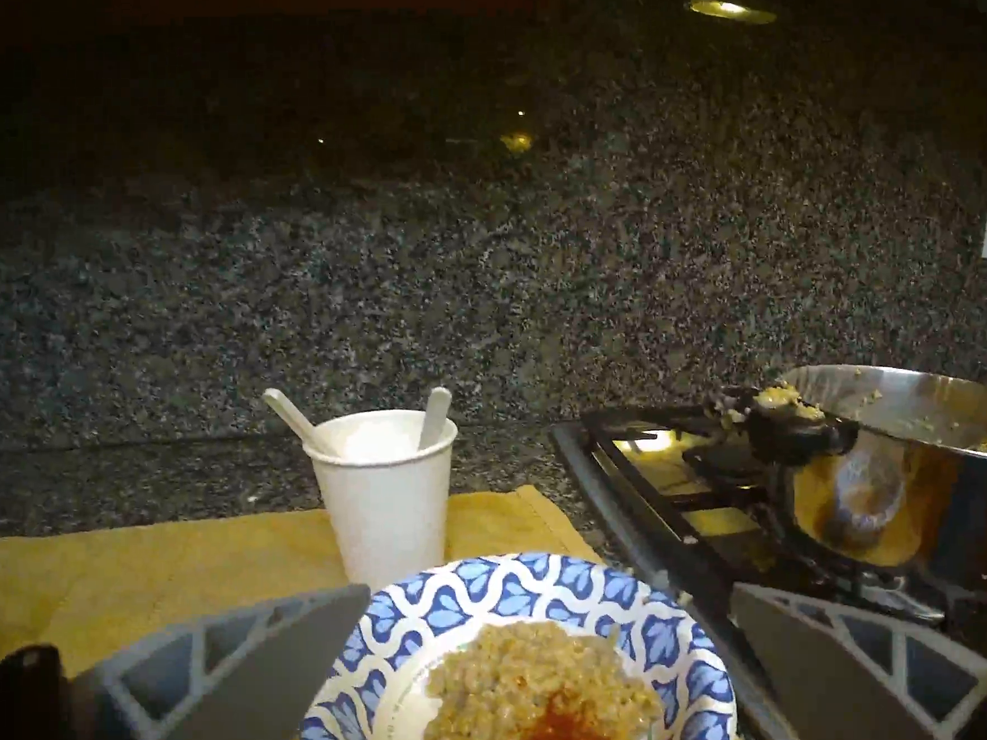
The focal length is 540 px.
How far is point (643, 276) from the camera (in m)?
0.661
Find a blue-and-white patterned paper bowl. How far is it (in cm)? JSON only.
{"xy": [363, 726], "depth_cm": 22.0}
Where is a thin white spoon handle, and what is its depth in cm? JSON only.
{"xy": [274, 400], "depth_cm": 26.9}
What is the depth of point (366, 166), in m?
0.548
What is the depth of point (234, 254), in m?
0.547
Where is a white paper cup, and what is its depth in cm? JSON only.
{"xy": [383, 492], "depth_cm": 29.1}
